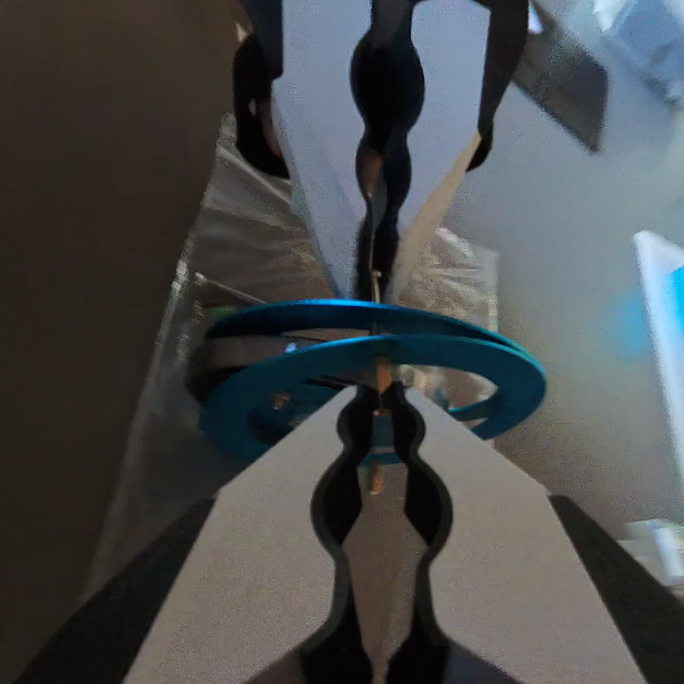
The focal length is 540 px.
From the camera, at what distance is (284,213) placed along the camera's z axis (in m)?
0.301

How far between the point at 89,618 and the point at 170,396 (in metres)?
0.162

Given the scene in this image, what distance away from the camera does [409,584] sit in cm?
22.8

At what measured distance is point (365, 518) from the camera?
0.236 m

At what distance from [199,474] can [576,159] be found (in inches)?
15.99

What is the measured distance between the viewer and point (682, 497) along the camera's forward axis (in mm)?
336

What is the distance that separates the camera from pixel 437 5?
0.182 metres

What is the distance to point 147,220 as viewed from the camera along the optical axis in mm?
265

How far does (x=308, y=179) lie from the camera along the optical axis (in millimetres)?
159

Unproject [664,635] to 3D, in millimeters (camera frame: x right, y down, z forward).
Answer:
(43, 38, 61)

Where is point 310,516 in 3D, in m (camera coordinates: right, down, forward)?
(-0.005, 0.030, 0.088)

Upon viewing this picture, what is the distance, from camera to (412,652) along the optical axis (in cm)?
20.8

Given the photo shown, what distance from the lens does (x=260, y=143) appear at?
204 millimetres

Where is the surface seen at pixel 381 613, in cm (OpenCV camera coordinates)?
(1.7, 12.0, 21.7)
